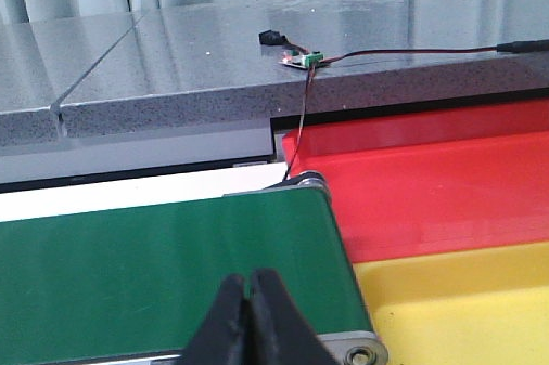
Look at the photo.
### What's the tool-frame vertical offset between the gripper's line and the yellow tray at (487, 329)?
Down: 14.5 cm

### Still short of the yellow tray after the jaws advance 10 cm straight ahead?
Yes

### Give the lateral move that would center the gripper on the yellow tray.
Right: 15.0 cm

